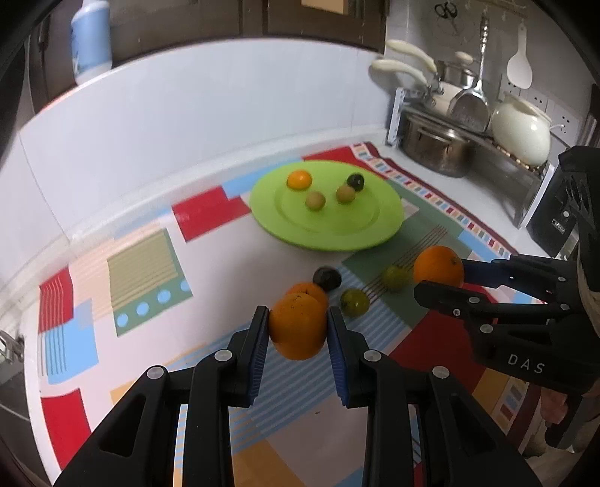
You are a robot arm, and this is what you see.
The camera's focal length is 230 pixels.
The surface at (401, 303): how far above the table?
0 mm.

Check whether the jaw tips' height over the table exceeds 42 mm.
Yes.

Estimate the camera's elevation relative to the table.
198 mm.

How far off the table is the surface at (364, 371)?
115 mm.

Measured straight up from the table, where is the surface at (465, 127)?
133 mm.

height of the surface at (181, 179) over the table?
46 mm.

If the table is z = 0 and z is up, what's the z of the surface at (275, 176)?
19 mm.

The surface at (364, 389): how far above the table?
118 mm.

